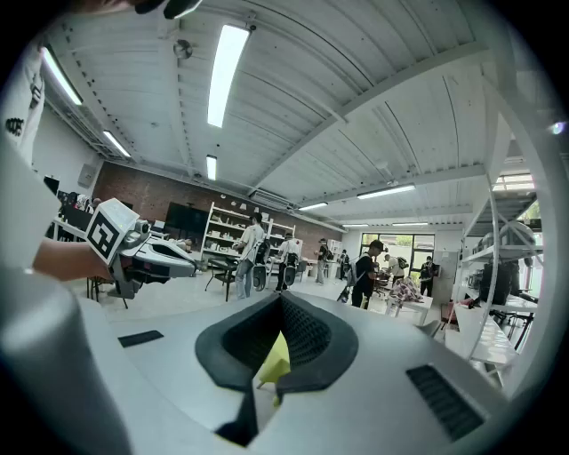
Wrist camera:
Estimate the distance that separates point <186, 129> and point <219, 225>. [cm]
269.7 cm
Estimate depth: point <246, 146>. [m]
2.288 m
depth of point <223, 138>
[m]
2.093 m
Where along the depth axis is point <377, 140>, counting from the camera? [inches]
59.1 in
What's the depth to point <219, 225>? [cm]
385.8 cm
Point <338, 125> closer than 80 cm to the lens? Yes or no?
no
